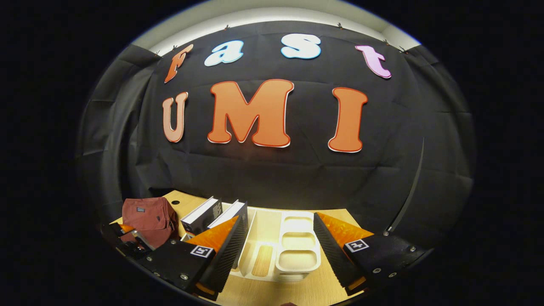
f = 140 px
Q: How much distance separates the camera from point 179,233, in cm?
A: Maybe 36.9 cm.
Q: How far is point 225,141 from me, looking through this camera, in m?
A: 0.551 m.
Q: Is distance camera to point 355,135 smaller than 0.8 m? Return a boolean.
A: True
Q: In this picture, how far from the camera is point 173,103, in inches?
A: The depth is 21.7 in.
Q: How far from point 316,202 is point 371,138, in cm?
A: About 44.5 cm.
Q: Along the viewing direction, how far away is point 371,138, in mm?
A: The camera is 485 mm from point 371,138.
